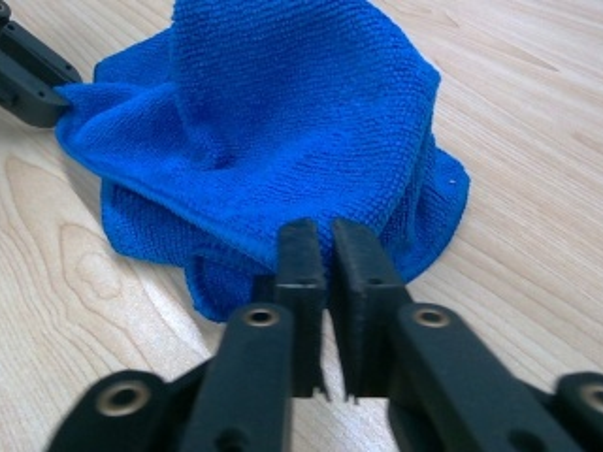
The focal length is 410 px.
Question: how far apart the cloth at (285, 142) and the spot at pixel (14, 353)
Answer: roughly 0.118 meters

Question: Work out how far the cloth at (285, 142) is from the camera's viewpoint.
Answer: roughly 0.144 meters

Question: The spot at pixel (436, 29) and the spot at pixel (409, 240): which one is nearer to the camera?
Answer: the spot at pixel (409, 240)

